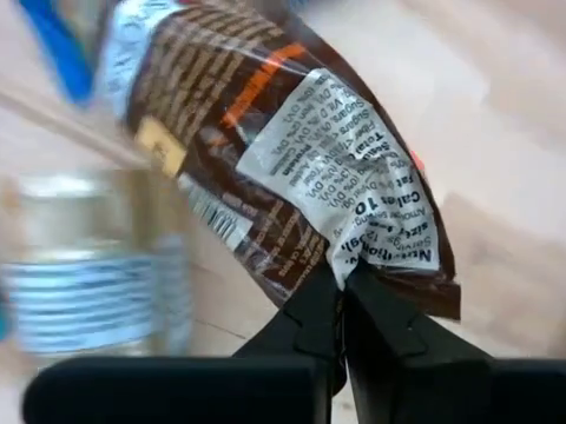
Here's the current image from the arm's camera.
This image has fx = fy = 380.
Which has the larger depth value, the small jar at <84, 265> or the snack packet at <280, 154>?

the small jar

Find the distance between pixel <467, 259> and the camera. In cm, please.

approx. 19.3 cm

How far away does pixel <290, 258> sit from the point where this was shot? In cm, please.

approx. 10.9 cm

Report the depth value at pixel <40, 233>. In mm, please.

approx. 130 mm

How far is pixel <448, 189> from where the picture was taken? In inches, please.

approx. 7.5 in

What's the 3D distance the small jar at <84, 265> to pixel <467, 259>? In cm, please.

approx. 17.3 cm

